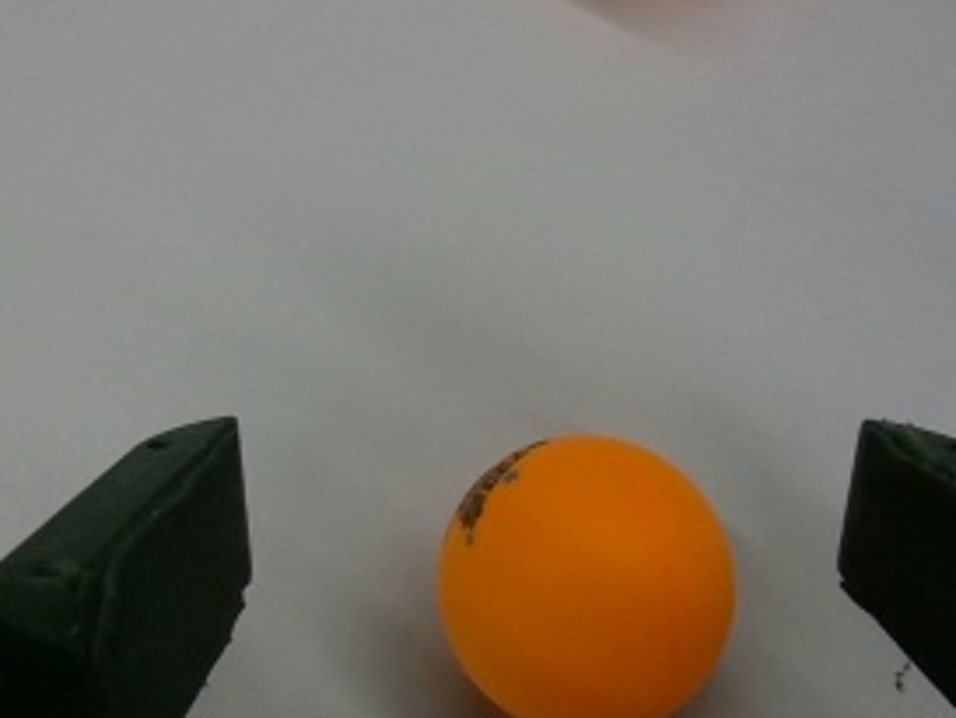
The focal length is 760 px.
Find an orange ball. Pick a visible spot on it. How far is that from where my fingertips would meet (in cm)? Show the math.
Where the fingertips would meet: pixel (542, 456), depth ≈ 11.2 cm
Orange ball: pixel (583, 583), depth ≈ 8.9 cm
Forward = object depth - fingertip depth = 8.9 - 11.2 = -2.3 cm
Right of the fingertips ≈ 0.3 cm
Down from the fingertips ≈ 1.3 cm
Straight-line distance = √(forward² + right² + down²) = √((-2.3)² + 0.3² + 1.3²) = 2.7 cm
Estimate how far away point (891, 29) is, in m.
0.187
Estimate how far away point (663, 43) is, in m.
0.181
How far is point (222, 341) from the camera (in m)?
0.142
